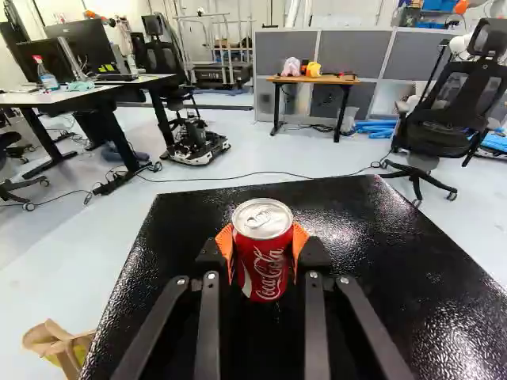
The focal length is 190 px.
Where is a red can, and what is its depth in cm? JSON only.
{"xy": [261, 219], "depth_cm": 17.0}
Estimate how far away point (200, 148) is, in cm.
206.6
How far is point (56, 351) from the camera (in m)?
0.58
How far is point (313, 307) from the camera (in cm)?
10.5
